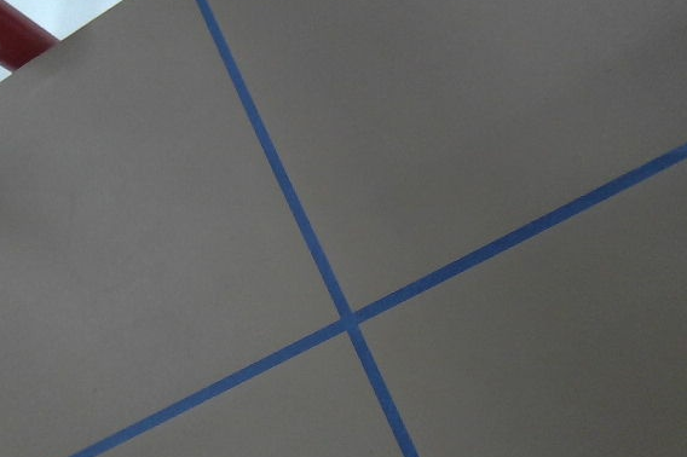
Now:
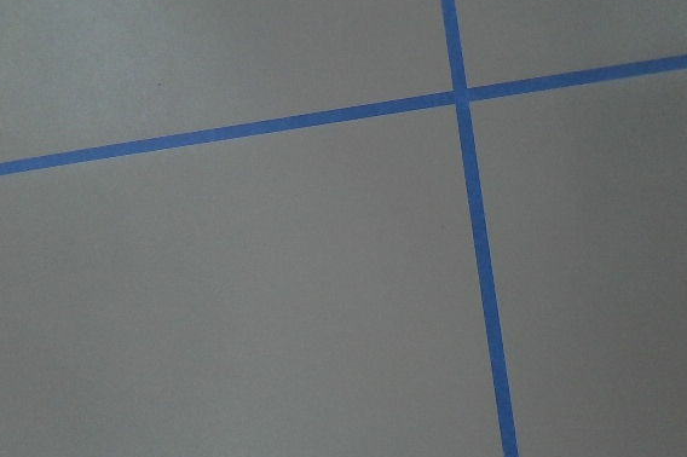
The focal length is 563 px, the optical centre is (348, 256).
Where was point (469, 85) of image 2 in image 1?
[353, 309]
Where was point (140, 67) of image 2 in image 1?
[83, 377]
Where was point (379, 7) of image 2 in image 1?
[259, 265]
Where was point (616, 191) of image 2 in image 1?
[515, 369]
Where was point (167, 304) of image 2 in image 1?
out of view
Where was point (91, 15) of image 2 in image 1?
[36, 343]
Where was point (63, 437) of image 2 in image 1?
out of view
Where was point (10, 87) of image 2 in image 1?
out of view
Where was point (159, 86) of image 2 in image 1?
[100, 389]
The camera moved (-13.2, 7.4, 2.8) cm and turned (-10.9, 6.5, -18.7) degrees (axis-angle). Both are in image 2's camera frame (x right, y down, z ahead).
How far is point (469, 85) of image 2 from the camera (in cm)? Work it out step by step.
In image 1: (353, 309)
Lens distortion: small
With the camera's turn undone = (353, 309) rotated by (10.9, -6.5, 18.7) degrees = (290, 192)
Disparity in x = 290 - 469 = -179 px
Pixels from centre = 290 - 348 = -58 px
Depth = (focal length * move right - pixels from centre * move ahead) / disparity = (563 * (-13.2) - (-58) * 2.8) / (-179) = (-7431.6 - (-162.4)) / (-179) = -7269.2 / (-179) = 40.6 cm
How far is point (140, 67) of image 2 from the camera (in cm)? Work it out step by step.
In image 1: (83, 377)
Lens distortion: small
With the camera's turn undone = (83, 377) rotated by (10.9, -6.5, 18.7) degrees = (-5, 168)
Disparity in x = -5 - 140 = -145 px
Pixels from centre = -5 - 348 = -353 px
Depth = (focal length * move right - pixels from centre * move ahead) / disparity = (563 * (-13.2) - (-353) * 2.8) / (-145) = (-7431.6 - (-988.4)) / (-145) = -6443.2 / (-145) = 44.4 cm
